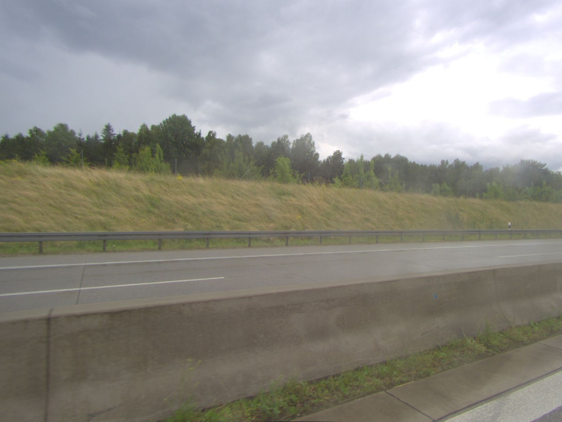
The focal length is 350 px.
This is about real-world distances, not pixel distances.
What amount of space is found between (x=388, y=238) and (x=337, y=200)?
7.08m

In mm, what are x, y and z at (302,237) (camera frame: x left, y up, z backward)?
(-1174, -1384, -18683)

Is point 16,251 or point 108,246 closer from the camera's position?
point 16,251

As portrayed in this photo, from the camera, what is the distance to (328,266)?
10052 mm

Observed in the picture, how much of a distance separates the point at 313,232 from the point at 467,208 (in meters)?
23.1

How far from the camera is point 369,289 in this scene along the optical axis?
3505 mm

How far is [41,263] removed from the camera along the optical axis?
33.3 ft

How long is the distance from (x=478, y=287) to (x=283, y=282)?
109 inches

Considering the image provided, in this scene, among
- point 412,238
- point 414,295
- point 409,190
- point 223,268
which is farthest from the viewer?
point 409,190

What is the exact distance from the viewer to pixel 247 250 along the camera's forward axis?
13.4m

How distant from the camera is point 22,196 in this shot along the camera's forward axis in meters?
17.6

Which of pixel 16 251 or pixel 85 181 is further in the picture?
pixel 85 181

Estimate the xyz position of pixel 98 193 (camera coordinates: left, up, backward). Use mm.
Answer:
(9877, 903, -19323)

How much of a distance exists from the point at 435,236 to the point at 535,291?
65.0 feet

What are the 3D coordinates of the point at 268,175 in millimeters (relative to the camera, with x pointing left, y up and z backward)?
(1097, 3006, -30907)

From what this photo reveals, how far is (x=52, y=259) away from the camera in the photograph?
10689 mm

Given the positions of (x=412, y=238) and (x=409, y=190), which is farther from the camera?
(x=409, y=190)

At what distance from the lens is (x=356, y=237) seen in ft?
65.5

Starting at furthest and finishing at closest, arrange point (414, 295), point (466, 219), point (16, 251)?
point (466, 219) > point (16, 251) > point (414, 295)

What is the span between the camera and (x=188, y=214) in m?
20.1

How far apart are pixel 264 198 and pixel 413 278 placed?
2027 cm

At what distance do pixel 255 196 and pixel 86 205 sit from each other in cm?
1003

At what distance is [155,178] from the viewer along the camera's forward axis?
22.5 meters
